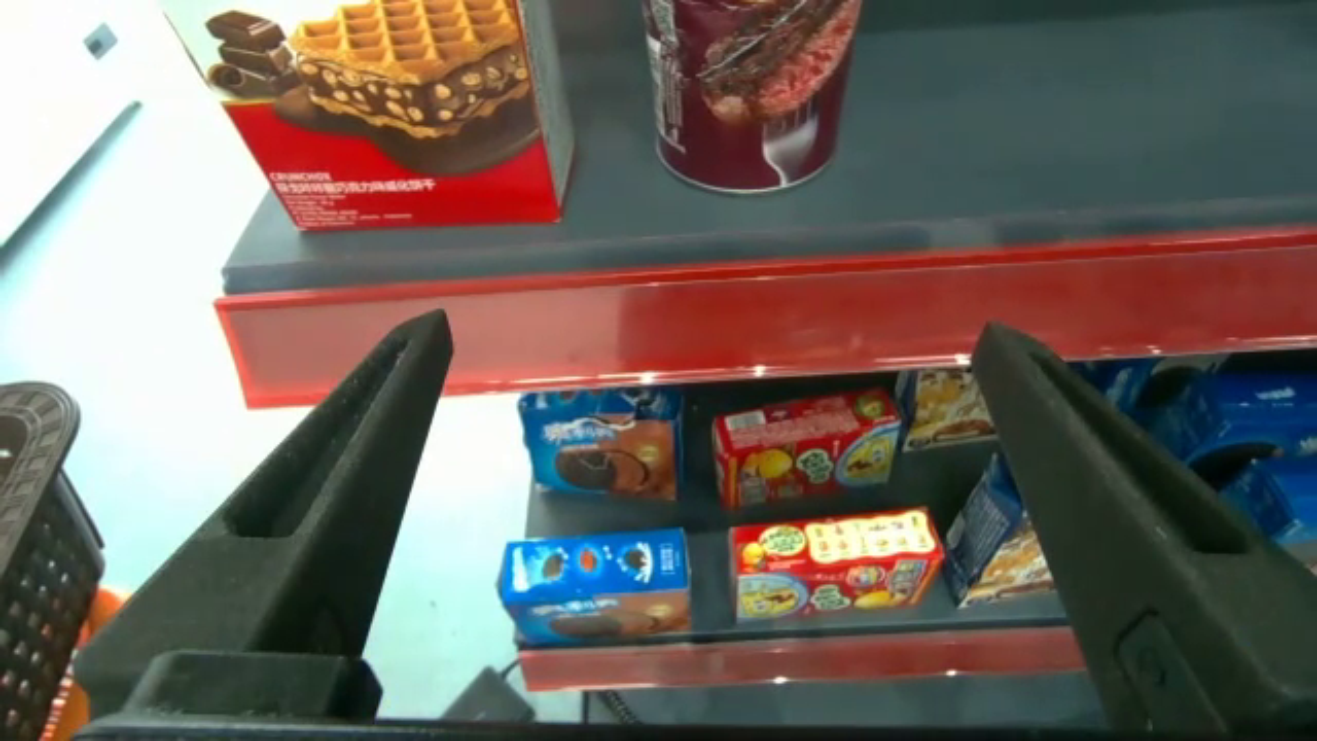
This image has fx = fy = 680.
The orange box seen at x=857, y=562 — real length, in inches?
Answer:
Looks like 5.8 in.
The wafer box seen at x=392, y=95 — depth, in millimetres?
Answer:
The camera is 183 mm from the wafer box seen at x=392, y=95.
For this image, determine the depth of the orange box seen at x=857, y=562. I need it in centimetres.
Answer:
It's 46.0 cm away.
